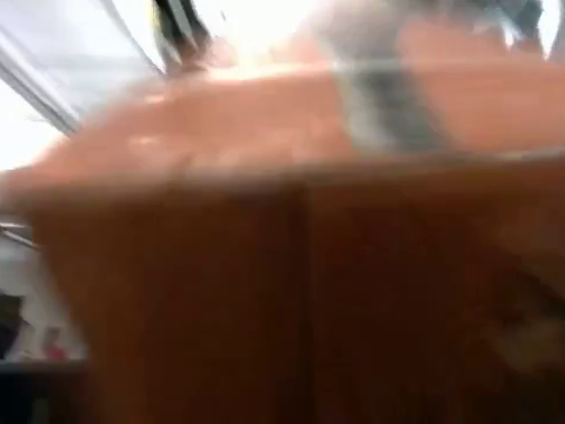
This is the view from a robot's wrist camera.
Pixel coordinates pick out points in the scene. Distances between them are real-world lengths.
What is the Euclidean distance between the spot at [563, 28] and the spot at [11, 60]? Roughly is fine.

~3.9 m.

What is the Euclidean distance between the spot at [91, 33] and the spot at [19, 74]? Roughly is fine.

~0.7 m.

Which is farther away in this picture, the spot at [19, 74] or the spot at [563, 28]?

The spot at [19, 74].

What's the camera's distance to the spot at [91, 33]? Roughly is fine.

~3.1 m.

